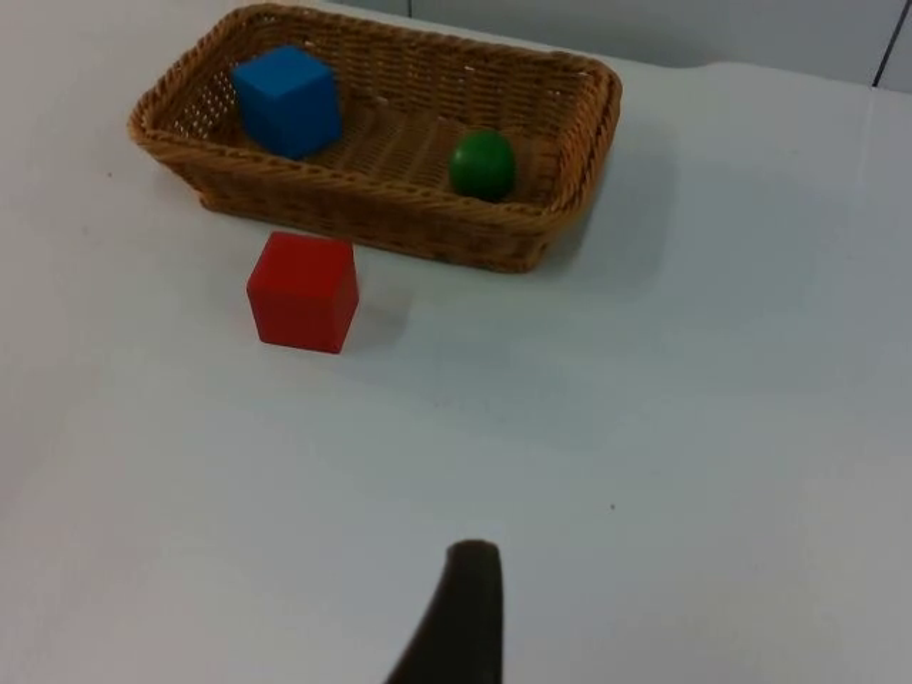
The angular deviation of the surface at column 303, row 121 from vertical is 1 deg.
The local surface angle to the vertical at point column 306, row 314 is 3 deg.
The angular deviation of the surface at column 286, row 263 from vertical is 88 deg.
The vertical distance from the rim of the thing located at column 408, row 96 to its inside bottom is 0.05 metres.
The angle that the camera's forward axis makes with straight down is 42 deg.
